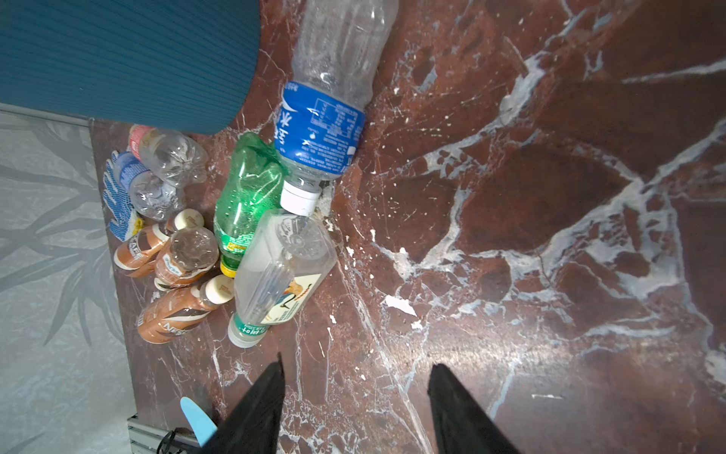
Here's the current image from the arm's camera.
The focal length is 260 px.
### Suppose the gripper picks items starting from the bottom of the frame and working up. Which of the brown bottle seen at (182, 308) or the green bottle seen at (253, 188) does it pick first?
The brown bottle

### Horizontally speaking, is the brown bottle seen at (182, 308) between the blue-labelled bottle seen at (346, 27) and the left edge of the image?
Yes

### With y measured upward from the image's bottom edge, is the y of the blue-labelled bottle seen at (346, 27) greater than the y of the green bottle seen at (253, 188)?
Yes

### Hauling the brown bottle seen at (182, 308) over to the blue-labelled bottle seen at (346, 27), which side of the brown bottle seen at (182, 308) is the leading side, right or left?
Right

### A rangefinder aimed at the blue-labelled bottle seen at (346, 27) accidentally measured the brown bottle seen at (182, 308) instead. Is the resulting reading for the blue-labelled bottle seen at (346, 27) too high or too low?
Too high

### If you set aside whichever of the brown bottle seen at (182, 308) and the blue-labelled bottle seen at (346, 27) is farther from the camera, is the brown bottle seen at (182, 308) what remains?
No

